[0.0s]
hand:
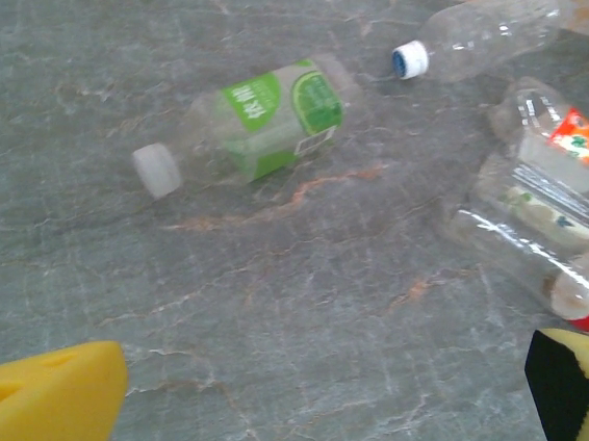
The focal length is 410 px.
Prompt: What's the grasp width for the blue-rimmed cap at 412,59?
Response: 3.2 centimeters

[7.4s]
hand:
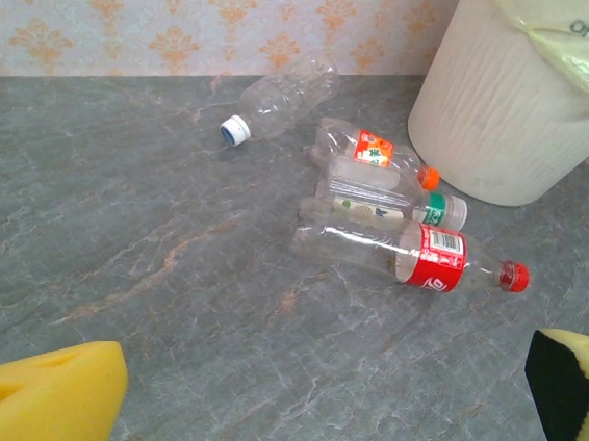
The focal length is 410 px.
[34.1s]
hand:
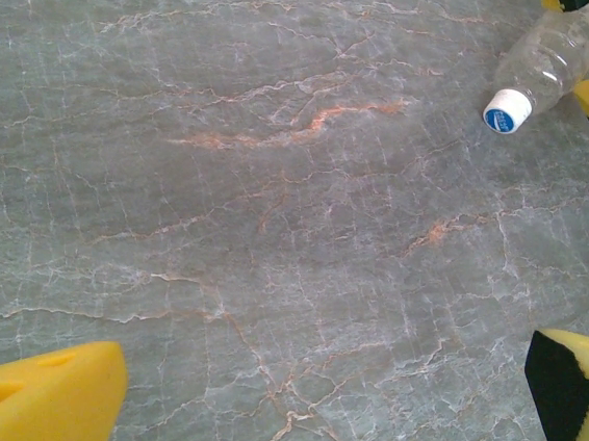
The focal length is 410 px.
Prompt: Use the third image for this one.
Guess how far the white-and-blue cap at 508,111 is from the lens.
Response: 32.3 centimeters

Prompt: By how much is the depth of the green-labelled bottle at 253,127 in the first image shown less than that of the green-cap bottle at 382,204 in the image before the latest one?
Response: 15.6 centimeters

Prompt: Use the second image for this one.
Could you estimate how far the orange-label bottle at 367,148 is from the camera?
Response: 45.6 centimeters

